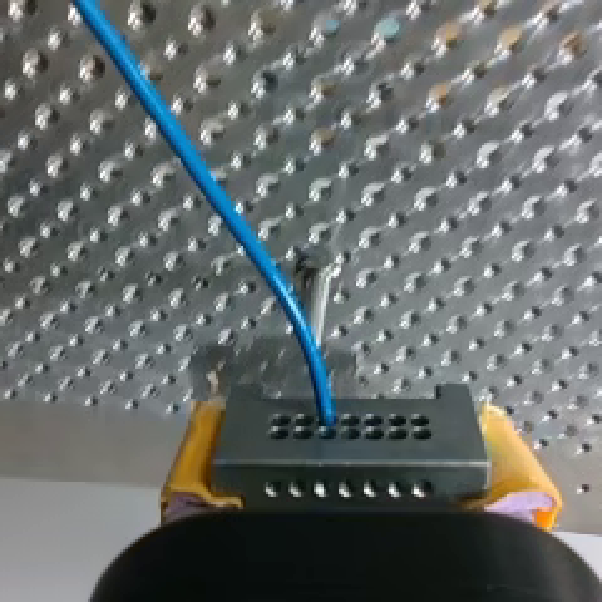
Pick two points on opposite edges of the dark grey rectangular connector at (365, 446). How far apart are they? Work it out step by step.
True size ≈ 4.0 cm
Opposite edges: (216, 446), (485, 446)
Apparent size = 485 − 216 = 269 px
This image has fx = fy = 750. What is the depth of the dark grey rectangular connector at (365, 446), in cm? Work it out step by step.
Distance from the camera = focal length × true size ÷ apparent size = 750 × 4.0 ÷ 269 = 11.2 cm
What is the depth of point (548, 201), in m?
0.28
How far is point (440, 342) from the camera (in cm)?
33.3
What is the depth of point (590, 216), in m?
0.29
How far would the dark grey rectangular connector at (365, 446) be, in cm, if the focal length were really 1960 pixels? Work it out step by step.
Distance from the camera = focal length × true size ÷ apparent size = 1960 × 4.0 ÷ 269 = 29.1 cm
